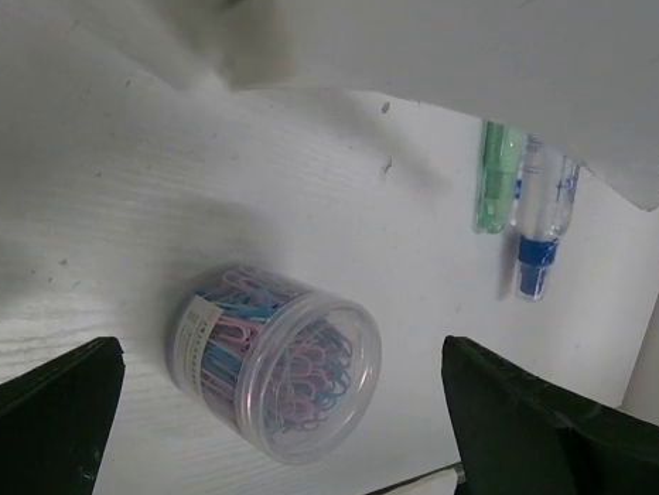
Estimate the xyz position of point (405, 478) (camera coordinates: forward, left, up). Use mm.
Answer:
(346, -48, -148)

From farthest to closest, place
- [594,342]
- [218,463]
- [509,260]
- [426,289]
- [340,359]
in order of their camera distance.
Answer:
1. [594,342]
2. [509,260]
3. [426,289]
4. [218,463]
5. [340,359]

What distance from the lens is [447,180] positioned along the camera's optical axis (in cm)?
30.1

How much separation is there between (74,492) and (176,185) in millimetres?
104

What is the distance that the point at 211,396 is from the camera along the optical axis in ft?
0.585

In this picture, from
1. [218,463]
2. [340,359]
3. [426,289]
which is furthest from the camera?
[426,289]

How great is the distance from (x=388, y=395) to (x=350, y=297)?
7.7cm

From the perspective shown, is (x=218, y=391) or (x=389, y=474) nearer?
(x=218, y=391)

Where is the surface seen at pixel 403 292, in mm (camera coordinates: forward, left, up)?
(295, -39, -24)

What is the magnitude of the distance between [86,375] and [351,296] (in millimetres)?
159

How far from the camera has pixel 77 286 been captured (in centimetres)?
16.7

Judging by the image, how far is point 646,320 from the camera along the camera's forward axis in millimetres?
674

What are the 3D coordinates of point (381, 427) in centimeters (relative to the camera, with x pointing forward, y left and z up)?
(31.0, -2.9, -10.3)

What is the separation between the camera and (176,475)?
0.211 m

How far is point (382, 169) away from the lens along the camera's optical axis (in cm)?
26.0

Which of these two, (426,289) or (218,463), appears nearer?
(218,463)

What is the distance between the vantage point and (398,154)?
266 millimetres

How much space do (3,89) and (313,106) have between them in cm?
11.2

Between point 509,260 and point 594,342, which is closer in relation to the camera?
point 509,260

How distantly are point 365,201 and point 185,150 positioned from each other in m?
0.097

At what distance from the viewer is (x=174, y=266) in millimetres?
191

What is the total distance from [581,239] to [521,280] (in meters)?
0.120

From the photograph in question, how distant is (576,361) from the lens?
0.524 meters
